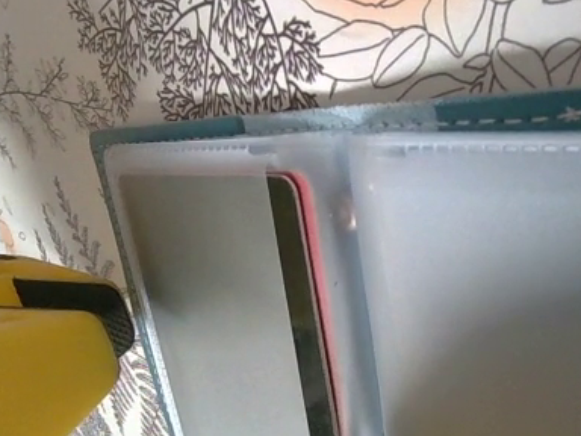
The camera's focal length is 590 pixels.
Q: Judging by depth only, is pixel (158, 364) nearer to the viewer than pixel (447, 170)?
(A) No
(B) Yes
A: A
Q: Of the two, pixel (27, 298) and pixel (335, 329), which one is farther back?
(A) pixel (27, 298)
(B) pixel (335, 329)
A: A
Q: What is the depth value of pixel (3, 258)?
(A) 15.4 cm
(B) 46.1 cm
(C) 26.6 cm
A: A
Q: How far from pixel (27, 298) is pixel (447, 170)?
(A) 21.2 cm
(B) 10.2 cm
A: B
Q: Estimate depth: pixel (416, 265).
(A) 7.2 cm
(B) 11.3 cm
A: A
